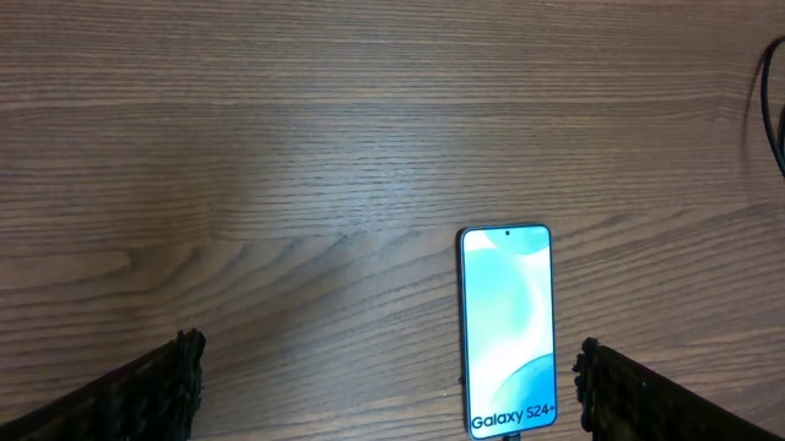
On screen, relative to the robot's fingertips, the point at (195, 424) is lower.
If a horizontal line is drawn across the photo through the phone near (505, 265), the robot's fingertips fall below it.
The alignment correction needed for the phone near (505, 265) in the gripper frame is 84 millimetres to the right and 88 millimetres down.
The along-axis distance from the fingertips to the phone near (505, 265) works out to 181 millimetres.
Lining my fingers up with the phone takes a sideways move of 84 millimetres to the right.
